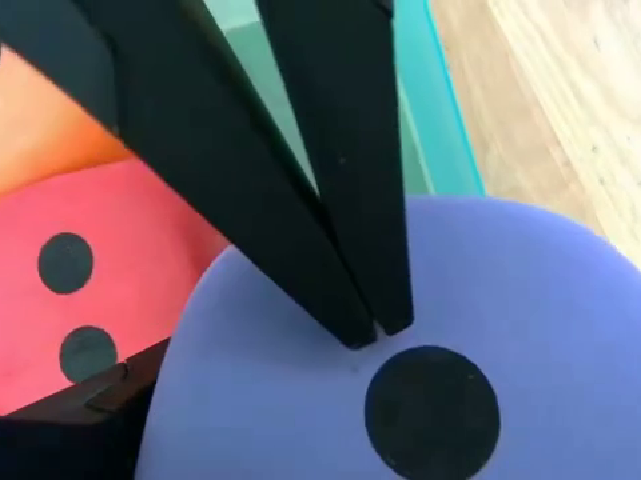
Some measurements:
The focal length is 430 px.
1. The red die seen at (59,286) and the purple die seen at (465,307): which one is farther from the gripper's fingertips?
red die
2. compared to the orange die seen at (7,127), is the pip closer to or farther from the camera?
closer
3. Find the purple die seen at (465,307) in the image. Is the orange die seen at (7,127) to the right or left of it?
left
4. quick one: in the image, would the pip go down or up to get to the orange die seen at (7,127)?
up
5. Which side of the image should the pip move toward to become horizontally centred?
left
